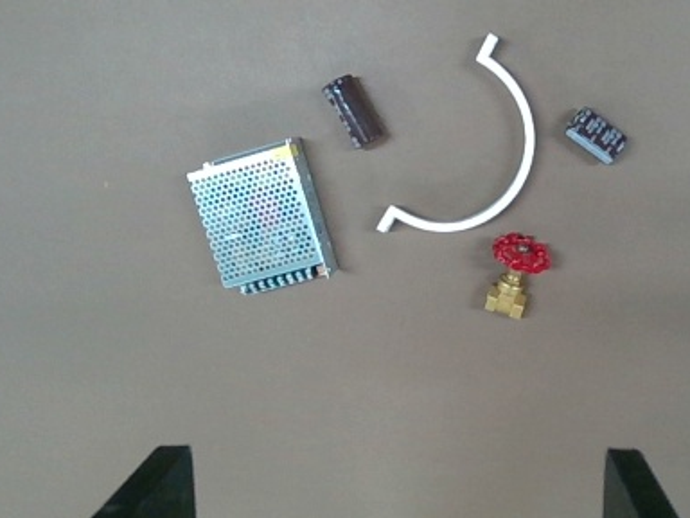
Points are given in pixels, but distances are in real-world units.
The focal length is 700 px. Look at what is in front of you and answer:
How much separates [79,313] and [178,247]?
128 mm

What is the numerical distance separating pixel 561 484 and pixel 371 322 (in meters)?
0.243

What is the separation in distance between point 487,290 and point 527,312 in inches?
1.65

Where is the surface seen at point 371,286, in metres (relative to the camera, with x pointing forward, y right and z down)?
(0.664, 0.026, 0.026)

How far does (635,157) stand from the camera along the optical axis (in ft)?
1.913

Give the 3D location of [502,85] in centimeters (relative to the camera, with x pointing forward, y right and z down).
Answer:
(59.7, 13.8, -15.3)

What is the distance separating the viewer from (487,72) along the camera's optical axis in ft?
1.959

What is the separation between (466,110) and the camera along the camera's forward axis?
609 mm

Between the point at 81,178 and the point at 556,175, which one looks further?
the point at 81,178

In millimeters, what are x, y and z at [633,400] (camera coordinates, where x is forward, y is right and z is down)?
(629, 270, 133)

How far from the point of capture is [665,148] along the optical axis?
22.64 inches

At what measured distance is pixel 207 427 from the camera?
73.4cm

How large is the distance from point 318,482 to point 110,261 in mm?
300

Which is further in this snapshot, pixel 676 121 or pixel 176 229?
pixel 176 229

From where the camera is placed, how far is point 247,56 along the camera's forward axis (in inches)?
25.32

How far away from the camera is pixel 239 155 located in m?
0.653

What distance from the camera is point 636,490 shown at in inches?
4.94

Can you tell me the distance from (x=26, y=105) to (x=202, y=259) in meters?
0.222

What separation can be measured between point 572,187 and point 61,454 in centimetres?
58.6

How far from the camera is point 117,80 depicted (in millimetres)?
676

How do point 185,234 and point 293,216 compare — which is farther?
point 185,234
